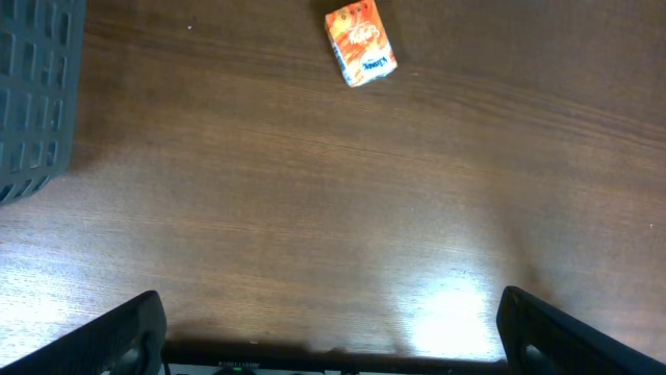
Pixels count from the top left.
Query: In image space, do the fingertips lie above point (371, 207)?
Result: No.
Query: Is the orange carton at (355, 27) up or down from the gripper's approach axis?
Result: The gripper should go up.
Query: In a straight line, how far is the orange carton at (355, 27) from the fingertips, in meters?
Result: Around 0.313 meters, I'd say.
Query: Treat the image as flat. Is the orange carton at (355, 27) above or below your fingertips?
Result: The orange carton at (355, 27) appears above the fingertips in the image.
